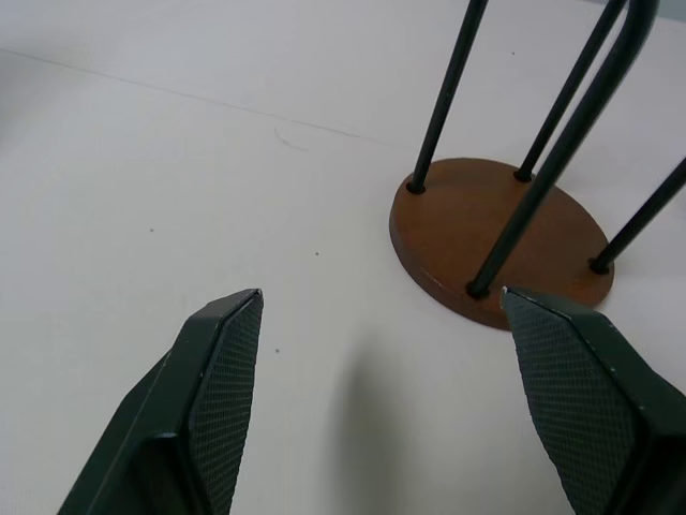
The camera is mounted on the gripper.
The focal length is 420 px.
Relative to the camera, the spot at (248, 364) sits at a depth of 9 centimeters.
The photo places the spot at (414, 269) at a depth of 18 centimeters.
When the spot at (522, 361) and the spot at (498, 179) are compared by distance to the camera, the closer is the spot at (522, 361).
